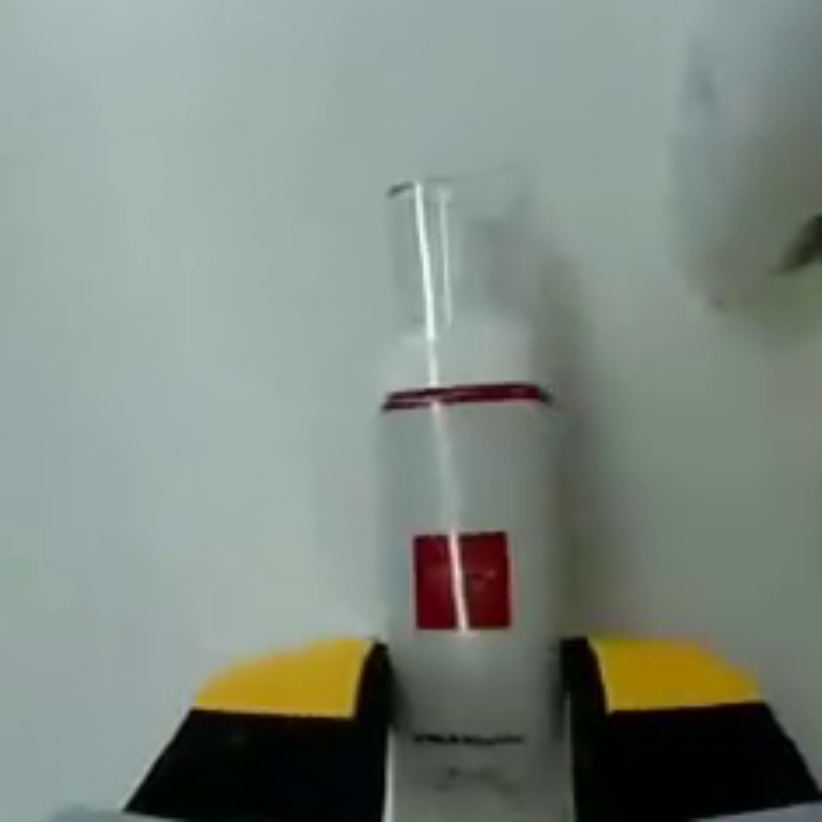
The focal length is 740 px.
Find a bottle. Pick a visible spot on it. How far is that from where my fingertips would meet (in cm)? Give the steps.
Where the fingertips would meet: pixel (420, 588), depth ≈ 12.4 cm
Bottle: pixel (466, 582), depth ≈ 10.1 cm
Forward = object depth - fingertip depth = 10.1 - 12.4 = -2.3 cm
Right of the fingertips ≈ 0.7 cm
Down from the fingertips ≈ -1.1 cm
Distance = √(forward² + right² + down²) = √((-2.3)² + 0.7² + (-1.1)²) = 2.6 cm
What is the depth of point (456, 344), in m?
0.114
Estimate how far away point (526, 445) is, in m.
0.109
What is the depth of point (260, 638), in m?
0.134
